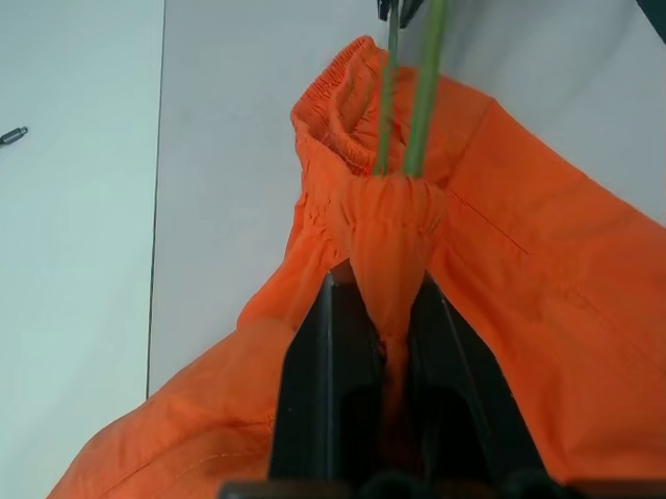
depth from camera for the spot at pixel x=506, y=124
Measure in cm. 23.9
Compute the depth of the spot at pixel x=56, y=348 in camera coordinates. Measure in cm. 30.5
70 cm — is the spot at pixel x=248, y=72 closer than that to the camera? yep
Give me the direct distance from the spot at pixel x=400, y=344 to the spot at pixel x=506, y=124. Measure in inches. 8.4
